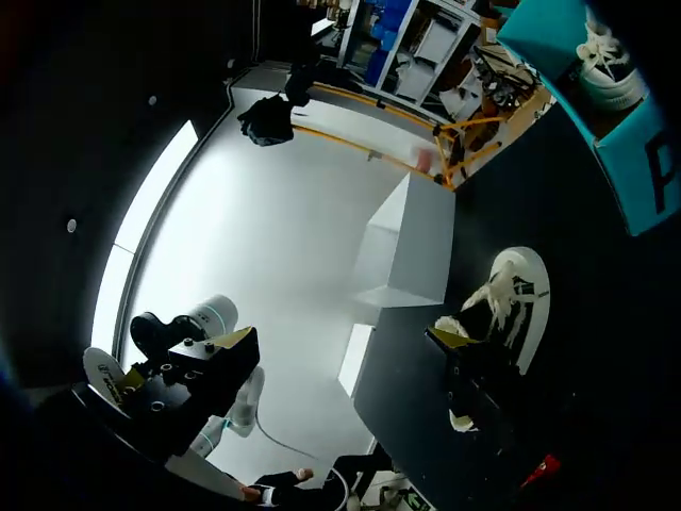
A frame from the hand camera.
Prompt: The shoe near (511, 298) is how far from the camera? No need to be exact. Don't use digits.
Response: twenty centimetres

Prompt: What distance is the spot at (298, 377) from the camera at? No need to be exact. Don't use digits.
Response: one hundred forty-nine centimetres

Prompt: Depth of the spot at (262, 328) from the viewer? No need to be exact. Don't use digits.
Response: one hundred fifty-four centimetres

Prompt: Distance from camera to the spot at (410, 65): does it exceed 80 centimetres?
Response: yes

